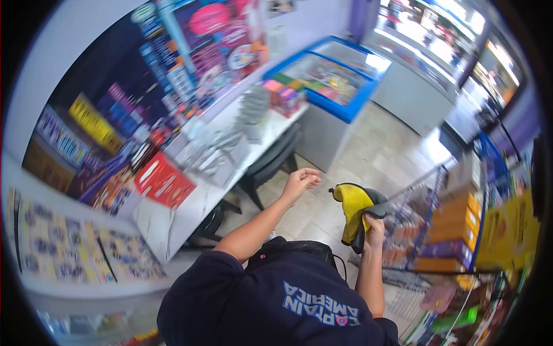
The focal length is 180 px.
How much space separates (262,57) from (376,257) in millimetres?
1195

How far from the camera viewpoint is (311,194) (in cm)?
149.9

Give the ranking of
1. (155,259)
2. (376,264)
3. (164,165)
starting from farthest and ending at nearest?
(155,259) → (164,165) → (376,264)

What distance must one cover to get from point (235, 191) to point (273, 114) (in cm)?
70.2

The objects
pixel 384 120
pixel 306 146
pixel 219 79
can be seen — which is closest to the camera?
pixel 219 79

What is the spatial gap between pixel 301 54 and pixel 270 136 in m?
0.91

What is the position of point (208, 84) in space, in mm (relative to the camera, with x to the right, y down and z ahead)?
(-353, -490, 810)

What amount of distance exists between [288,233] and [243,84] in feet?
3.84

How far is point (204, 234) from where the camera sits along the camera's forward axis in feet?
3.38

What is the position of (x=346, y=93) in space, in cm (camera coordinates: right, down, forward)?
(56.0, -64.6, 118.9)

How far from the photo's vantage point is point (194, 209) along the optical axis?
789mm

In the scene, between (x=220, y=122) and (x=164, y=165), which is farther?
(x=220, y=122)

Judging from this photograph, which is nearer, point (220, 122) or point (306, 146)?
point (220, 122)

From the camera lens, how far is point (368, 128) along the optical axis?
173.2 centimetres

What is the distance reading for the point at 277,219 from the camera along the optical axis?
470 mm

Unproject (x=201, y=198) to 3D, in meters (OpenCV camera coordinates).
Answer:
(-0.353, 0.105, 0.805)

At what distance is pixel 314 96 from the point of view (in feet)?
3.01

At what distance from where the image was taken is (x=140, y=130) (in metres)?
0.62

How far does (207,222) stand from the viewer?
39.85 inches

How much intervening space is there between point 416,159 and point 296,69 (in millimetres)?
1653

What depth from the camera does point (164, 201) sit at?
0.68 metres

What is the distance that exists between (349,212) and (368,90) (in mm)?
1151

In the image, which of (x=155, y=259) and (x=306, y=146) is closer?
(x=155, y=259)
